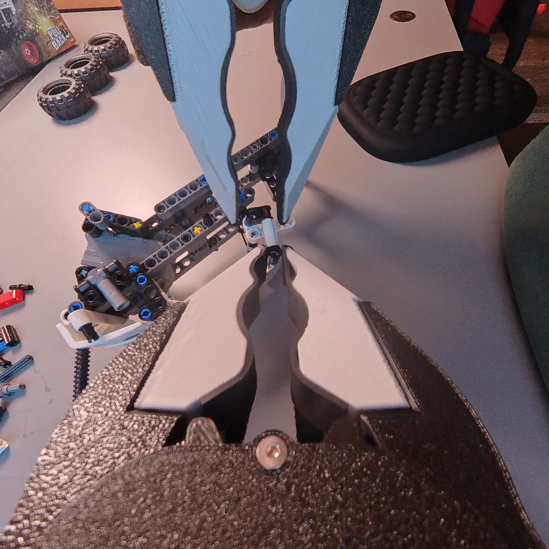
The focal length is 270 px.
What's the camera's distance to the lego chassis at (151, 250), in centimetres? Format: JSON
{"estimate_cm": 16.3}
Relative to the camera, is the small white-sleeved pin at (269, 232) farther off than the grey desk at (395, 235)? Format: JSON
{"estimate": false}
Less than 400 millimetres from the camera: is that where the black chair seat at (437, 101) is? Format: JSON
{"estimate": true}
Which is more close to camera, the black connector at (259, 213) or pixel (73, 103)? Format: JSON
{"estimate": "black connector at (259, 213)"}
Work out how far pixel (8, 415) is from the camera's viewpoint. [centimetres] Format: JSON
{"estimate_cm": 17.8}
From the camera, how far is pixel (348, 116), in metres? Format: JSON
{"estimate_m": 0.278}
